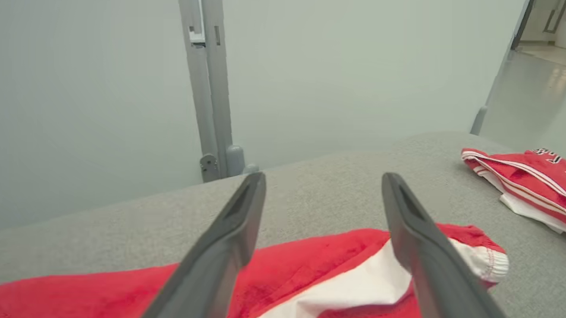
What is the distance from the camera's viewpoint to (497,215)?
1.002 ft

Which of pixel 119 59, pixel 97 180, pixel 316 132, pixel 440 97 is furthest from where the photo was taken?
pixel 440 97

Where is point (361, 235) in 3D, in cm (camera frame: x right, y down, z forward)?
(5.9, 5.8, 21.0)

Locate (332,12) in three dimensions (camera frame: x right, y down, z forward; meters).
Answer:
(0.101, -0.299, 0.591)

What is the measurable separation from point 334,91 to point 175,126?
0.359m

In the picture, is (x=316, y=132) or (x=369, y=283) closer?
(x=369, y=283)

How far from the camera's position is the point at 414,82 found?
77.7cm

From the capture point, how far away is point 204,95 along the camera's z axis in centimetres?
56.9

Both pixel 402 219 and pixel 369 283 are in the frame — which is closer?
pixel 402 219

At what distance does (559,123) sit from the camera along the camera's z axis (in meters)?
1.697

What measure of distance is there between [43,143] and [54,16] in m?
0.199

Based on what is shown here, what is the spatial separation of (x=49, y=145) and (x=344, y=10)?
58.9 cm

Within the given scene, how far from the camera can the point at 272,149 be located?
706mm

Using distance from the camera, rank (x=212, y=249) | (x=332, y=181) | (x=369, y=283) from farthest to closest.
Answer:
(x=332, y=181)
(x=369, y=283)
(x=212, y=249)

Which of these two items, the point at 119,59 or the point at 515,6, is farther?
the point at 515,6

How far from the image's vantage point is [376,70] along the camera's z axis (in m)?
0.706

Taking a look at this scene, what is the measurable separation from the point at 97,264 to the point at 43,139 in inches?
14.38

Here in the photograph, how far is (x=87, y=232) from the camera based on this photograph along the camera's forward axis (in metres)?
0.267

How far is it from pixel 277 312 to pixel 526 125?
2179mm

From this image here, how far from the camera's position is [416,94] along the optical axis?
0.800 meters

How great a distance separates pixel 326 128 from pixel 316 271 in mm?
582

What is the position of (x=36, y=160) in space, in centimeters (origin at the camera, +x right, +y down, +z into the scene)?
(-39.9, 0.3, 50.1)

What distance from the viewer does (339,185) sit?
0.327 metres
